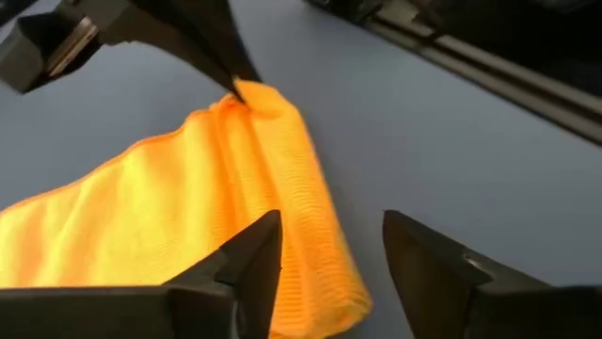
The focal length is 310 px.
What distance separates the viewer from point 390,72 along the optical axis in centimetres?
18.1

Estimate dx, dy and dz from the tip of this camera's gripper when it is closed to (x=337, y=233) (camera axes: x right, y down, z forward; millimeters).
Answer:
(5, 8, 29)

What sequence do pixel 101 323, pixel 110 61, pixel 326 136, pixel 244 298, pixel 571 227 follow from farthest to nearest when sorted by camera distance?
pixel 110 61 > pixel 326 136 > pixel 571 227 > pixel 244 298 > pixel 101 323

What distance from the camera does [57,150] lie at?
0.812ft

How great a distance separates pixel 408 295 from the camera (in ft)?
0.281

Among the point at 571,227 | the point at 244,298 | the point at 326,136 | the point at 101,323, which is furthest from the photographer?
the point at 326,136

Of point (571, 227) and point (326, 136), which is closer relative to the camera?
point (571, 227)

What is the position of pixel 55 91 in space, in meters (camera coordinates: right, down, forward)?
(-0.244, -0.080, 0.297)

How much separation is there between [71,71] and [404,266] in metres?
0.188

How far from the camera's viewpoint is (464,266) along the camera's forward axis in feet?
0.215

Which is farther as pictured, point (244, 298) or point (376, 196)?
point (376, 196)

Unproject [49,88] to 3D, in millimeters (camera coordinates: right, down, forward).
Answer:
(-257, -86, 305)

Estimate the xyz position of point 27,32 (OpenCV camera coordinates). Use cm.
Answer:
(-13.2, -6.7, 14.4)

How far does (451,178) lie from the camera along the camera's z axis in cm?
13.9

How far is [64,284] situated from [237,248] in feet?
0.535

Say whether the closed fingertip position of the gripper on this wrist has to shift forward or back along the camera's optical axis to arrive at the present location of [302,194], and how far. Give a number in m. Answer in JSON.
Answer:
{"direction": "forward", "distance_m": 0.041}

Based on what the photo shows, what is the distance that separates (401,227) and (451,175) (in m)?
0.065

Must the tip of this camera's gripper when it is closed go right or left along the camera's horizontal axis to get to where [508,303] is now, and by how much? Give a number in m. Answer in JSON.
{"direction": "right", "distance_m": 0.023}

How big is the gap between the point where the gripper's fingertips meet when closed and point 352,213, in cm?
3.8

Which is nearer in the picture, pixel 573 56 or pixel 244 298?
pixel 244 298

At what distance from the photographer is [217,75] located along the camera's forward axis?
17.0cm

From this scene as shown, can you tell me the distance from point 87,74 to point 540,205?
0.367 meters

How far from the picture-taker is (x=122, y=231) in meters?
0.184

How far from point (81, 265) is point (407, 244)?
19.1 cm

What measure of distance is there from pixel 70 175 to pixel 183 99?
0.336 feet

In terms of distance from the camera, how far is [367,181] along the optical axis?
0.151 m

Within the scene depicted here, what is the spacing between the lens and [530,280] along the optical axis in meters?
0.060
